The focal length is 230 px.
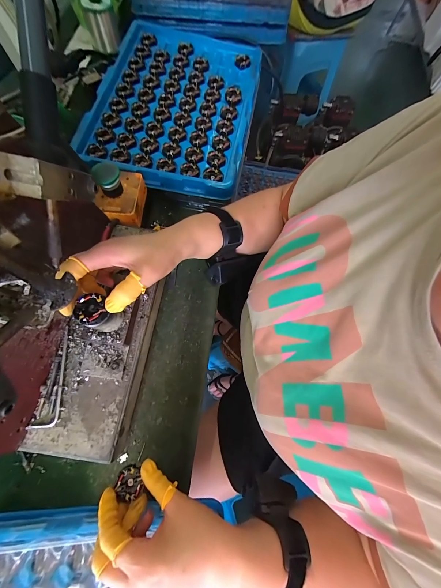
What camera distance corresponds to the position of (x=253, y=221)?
33.0cm

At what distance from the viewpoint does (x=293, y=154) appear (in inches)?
32.03

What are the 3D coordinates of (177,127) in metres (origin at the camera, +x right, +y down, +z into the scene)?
(-0.078, -0.299, 0.415)

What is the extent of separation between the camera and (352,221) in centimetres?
20.8

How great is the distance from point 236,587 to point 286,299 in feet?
0.898

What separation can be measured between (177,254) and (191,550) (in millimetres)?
278

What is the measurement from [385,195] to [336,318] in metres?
0.111

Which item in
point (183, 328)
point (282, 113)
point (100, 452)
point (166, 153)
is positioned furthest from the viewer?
point (282, 113)

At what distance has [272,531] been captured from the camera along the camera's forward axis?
9.69 inches

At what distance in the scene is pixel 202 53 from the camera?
1.587ft

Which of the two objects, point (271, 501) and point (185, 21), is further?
point (185, 21)

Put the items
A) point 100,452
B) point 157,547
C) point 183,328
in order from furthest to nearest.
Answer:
point 183,328 → point 100,452 → point 157,547

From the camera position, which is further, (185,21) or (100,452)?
(185,21)

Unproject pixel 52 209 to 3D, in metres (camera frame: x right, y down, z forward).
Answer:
(-0.114, -0.058, 0.157)

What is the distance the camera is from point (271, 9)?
563mm

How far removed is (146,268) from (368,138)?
0.828 ft

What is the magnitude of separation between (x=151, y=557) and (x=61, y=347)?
0.229m

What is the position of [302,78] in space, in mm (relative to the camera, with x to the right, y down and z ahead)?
(418, -1100, 1181)

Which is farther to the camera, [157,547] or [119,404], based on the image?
[119,404]

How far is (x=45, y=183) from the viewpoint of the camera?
134mm

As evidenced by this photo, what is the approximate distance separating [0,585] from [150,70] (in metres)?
0.782

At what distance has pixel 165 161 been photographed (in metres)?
0.387

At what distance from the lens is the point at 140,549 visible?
0.201 meters
